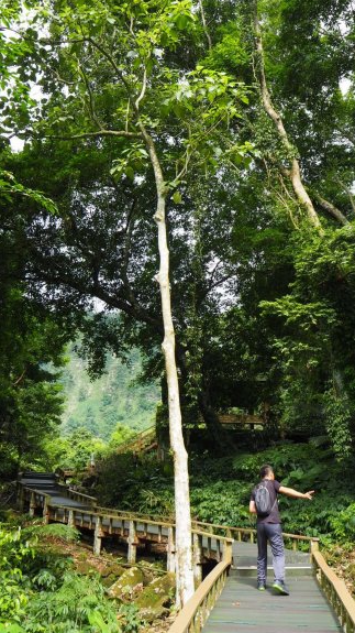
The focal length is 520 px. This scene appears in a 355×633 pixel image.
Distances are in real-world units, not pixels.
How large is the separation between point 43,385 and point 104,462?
10842mm

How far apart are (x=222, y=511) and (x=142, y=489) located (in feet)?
15.0

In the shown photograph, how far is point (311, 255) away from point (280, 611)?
912 cm

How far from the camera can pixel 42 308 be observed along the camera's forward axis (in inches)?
860

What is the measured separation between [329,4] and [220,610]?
19.1m

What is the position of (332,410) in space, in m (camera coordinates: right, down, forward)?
(4.08, 2.46, 13.59)

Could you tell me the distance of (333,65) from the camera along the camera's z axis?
1816 centimetres

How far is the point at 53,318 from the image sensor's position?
74.7ft

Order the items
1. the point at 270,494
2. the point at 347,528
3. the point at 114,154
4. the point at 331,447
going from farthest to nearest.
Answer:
the point at 114,154 > the point at 331,447 > the point at 347,528 > the point at 270,494

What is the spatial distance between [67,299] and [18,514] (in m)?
8.79

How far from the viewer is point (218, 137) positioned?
1437 centimetres

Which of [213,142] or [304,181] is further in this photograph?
[304,181]

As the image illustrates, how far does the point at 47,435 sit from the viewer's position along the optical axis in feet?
133

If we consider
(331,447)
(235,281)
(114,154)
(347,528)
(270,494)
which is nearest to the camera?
(270,494)

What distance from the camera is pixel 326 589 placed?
305 inches

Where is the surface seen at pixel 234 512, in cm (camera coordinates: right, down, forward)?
(163, 558, 1475)

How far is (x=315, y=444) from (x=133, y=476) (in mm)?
7438

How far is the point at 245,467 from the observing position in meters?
16.8

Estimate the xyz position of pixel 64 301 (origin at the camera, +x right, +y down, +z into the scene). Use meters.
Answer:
(-4.86, -0.66, 22.16)

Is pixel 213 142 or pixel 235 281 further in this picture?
pixel 235 281

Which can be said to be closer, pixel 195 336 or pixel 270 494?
pixel 270 494

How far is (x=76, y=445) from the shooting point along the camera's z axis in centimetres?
4764

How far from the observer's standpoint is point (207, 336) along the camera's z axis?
73.5 feet
